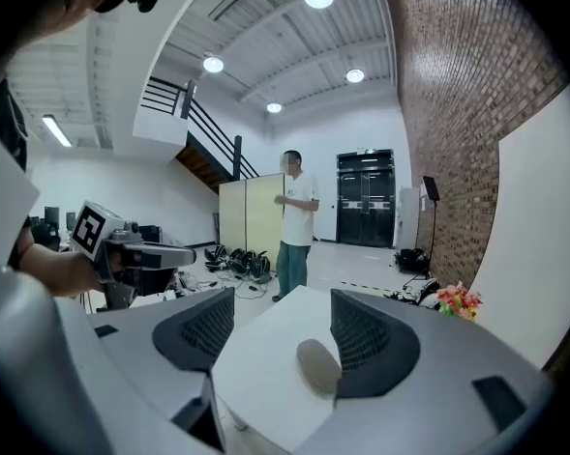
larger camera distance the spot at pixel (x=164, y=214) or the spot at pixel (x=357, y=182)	the spot at pixel (x=357, y=182)
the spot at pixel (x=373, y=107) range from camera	3.63 metres
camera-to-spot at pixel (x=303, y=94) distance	4.48 metres
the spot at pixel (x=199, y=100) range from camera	3.20 metres
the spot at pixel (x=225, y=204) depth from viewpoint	3.08 metres
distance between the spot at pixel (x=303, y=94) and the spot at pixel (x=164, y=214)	6.43 metres
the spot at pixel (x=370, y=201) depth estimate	4.33 metres
